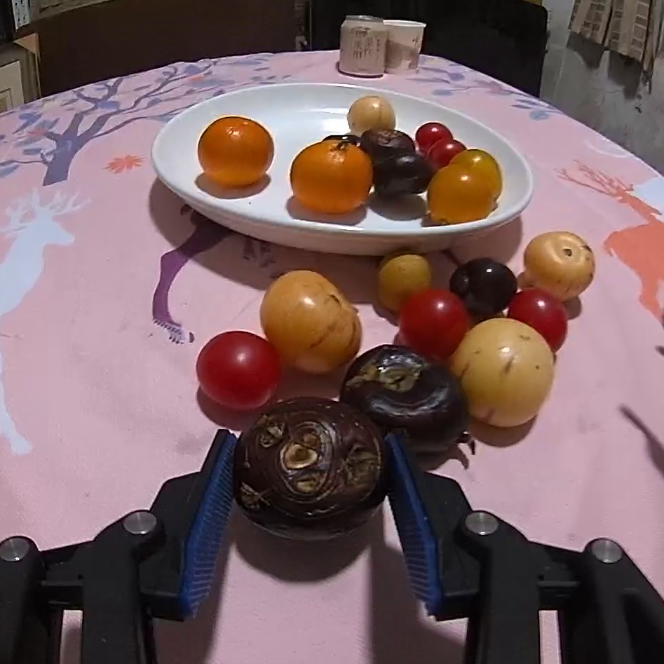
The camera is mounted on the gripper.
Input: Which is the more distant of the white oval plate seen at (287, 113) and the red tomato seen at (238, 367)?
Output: The white oval plate.
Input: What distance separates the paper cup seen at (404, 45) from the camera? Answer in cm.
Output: Approximately 52 cm.
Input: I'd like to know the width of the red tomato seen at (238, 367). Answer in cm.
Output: Approximately 3 cm.
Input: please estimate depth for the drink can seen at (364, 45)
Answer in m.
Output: Approximately 0.49 m.
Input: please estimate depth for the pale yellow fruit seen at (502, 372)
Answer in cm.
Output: Approximately 14 cm.
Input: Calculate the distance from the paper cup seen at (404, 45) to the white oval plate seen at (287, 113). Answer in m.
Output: Approximately 0.33 m.
